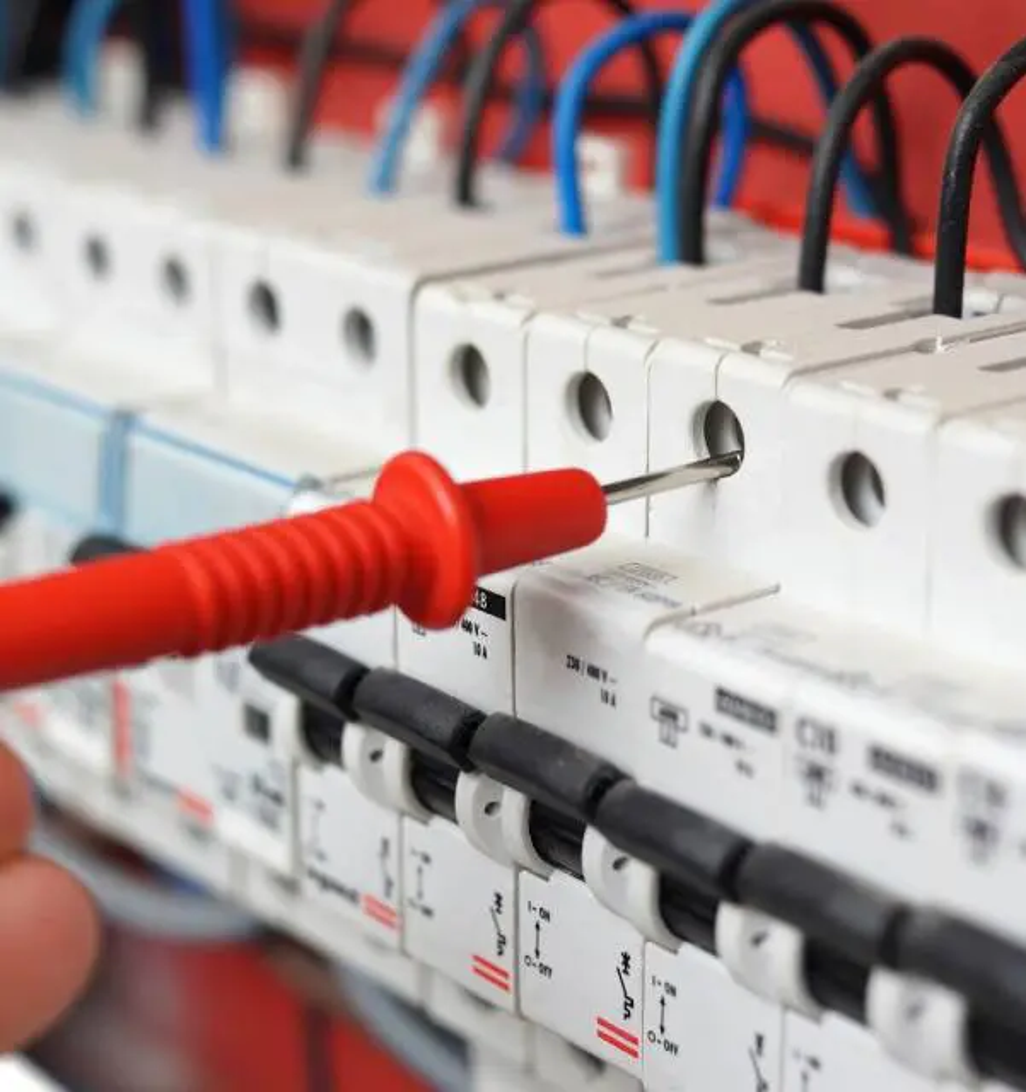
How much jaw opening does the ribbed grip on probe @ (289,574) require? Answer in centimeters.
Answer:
0.9 cm.
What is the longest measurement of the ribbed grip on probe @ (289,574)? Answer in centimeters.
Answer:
1.9 cm.
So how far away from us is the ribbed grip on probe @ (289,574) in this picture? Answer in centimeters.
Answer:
27.5 cm.
